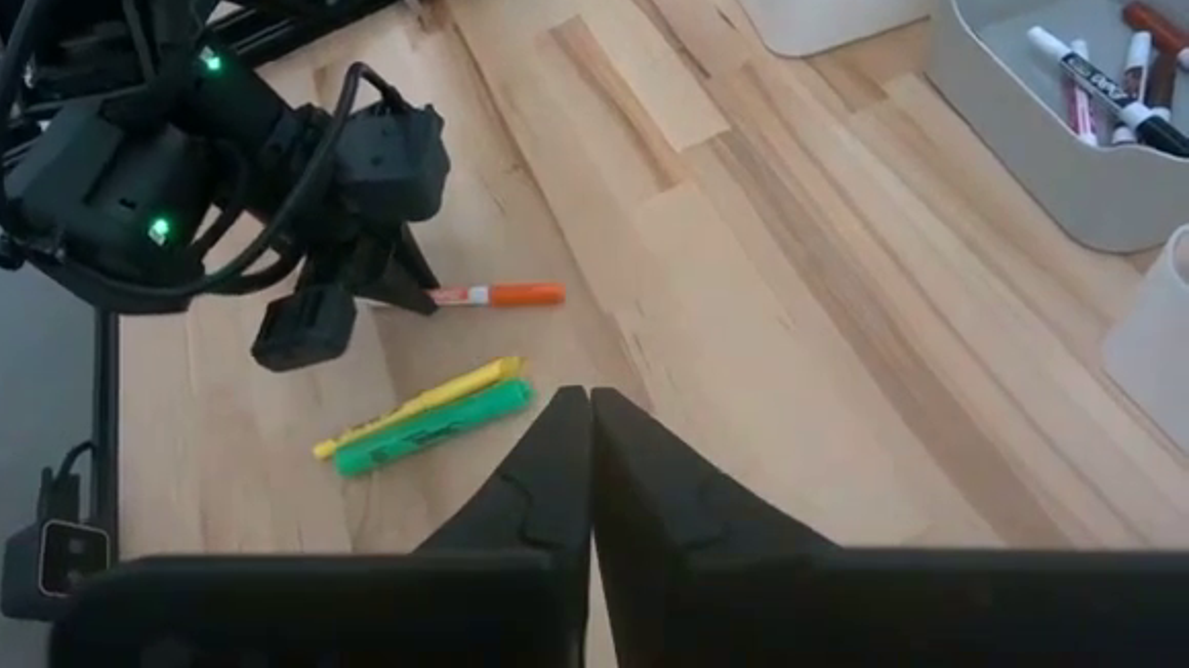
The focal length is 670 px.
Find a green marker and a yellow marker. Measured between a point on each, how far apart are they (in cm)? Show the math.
Green marker: pixel (458, 419), depth ~ 37.8 cm
Yellow marker: pixel (503, 369), depth ~ 39.2 cm
Offset across the image ~ 3.7 cm
Depth offset = 39.2 - 37.8 = 1.4 cm
Distance = sqrt(offset across the image**2 + depth offset**2) = sqrt(3.7**2 + 1.4**2) = 4.0 cm
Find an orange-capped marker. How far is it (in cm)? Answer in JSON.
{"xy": [503, 296], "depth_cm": 41.9}
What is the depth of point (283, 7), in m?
0.595
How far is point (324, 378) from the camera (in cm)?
43.2
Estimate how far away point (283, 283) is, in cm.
47.9
